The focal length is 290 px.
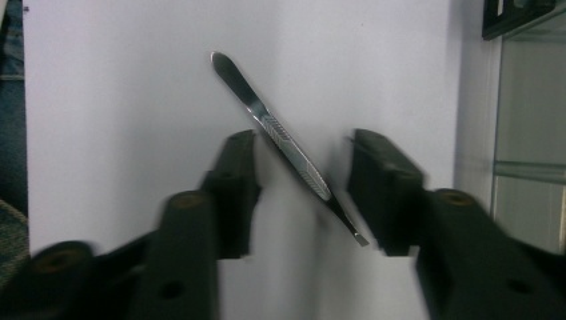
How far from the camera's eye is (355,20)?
0.105 m

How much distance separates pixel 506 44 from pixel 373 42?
4.9 centimetres

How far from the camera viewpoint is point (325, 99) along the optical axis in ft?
0.352

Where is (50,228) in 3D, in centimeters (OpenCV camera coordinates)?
(-9.0, 2.7, 11.1)

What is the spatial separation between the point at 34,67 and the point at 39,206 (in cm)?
5.2

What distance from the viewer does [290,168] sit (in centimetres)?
10.9

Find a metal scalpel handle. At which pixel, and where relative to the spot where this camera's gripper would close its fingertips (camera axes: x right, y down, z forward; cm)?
[280, 143], offset (-0.9, -1.3, -0.6)

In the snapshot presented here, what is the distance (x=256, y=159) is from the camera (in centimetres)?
10.9

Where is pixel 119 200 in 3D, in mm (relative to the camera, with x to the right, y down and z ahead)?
(-62, 16, 110)

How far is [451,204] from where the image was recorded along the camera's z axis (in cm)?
6.8

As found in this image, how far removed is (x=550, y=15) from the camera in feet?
0.273

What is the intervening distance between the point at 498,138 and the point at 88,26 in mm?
158

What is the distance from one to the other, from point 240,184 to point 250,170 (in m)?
0.013

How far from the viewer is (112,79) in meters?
0.107

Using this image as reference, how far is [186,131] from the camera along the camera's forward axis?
108mm
